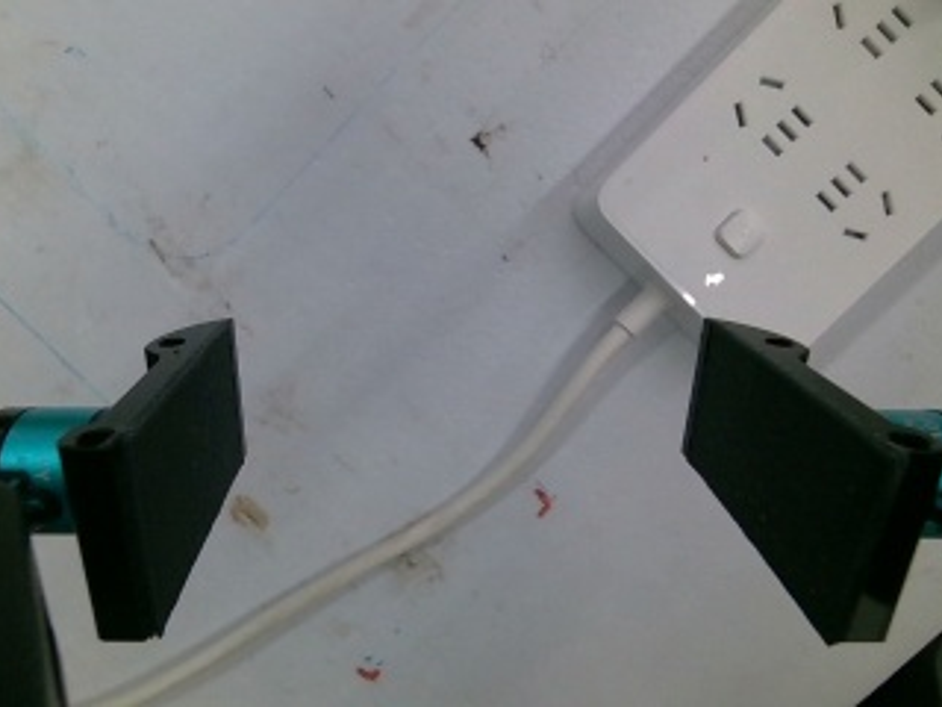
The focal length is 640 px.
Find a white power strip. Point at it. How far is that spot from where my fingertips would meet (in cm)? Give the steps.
Where the fingertips would meet: at (466, 365), depth ≈ 11.2 cm
White power strip: at (858, 116), depth ≈ 20.1 cm
Ahead = object depth - fingertip depth = 20.1 - 11.2 = 8.9 cm
Right of the fingertips ≈ 13.2 cm
Down from the fingertips ≈ -7.7 cm
Total distance = sqrt(ahead^2 + right^2 + down^2) = sqrt(8.9^2 + 13.2^2 + (-7.7)^2) = 17.7 cm
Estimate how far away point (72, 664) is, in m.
0.249
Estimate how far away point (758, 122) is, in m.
0.202
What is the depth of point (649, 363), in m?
0.236
